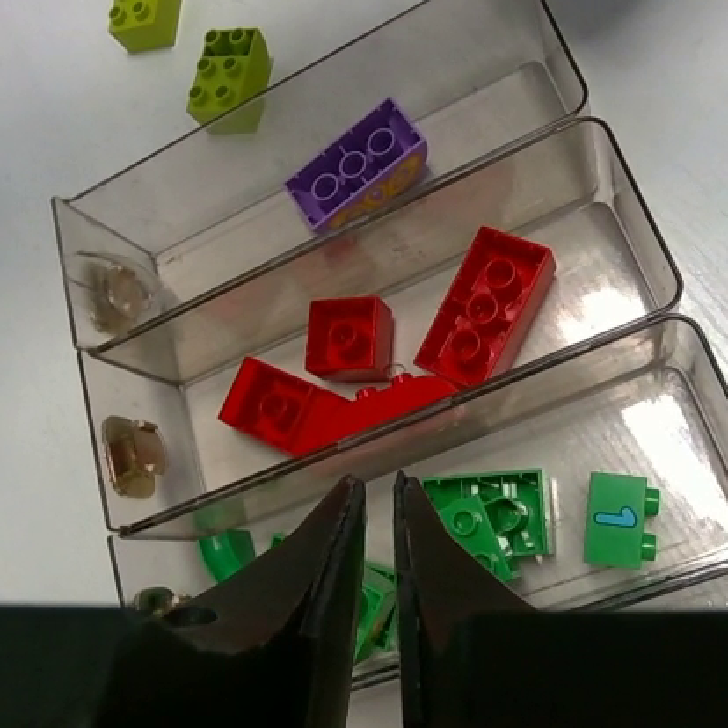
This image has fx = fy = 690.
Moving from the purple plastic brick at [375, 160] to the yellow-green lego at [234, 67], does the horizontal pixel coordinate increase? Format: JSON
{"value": "no"}

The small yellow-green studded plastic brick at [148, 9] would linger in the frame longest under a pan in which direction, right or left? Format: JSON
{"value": "left"}

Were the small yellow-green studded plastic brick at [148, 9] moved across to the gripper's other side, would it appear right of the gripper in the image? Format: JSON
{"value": "yes"}

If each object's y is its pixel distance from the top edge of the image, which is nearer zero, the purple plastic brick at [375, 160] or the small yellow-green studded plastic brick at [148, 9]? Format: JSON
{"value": "the small yellow-green studded plastic brick"}

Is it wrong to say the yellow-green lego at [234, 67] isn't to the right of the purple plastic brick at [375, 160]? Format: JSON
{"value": "no"}

